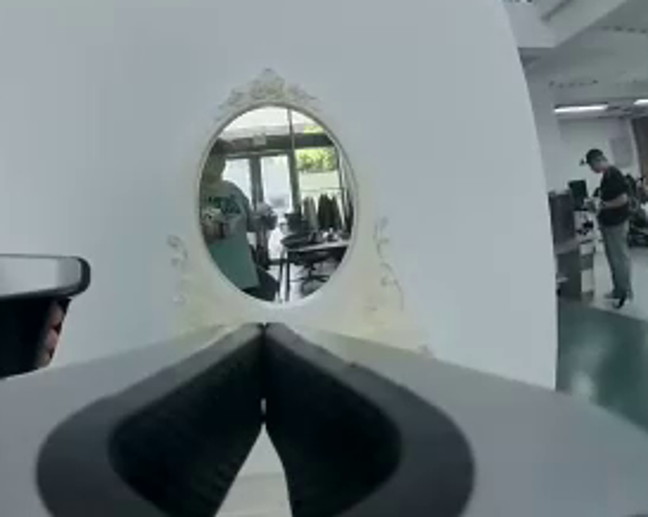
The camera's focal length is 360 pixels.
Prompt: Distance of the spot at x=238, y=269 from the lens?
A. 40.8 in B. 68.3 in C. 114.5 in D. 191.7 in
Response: A

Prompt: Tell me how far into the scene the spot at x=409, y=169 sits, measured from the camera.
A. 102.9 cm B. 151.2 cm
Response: A

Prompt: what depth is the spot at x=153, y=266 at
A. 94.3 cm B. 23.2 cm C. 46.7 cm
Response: A

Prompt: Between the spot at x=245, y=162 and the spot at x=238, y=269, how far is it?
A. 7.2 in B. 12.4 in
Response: B

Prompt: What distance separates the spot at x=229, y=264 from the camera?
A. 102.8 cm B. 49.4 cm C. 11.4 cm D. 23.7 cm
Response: A

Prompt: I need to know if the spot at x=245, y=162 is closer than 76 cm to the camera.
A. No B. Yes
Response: A

